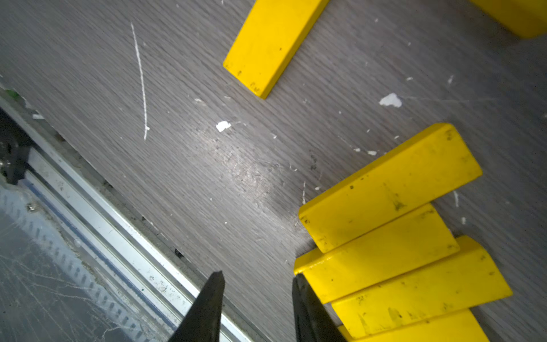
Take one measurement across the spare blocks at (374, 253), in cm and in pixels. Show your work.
True size ≈ 3.0 cm
Edges: (366, 233), (385, 280)
Size in pixels = √((385 - 366)² + (280 - 233)²) = 51 px
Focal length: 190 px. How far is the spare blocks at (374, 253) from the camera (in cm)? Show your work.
Depth = focal length × true size / size in pixels = 190 × 3.0 / 51 = 11.2 cm
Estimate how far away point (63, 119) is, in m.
0.184
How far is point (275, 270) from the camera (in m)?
0.154
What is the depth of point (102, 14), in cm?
14.5
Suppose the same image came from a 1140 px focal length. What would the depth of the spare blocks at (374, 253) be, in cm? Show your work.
Depth = focal length × true size / size in pixels = 1140 × 3.0 / 51 = 67.1 cm
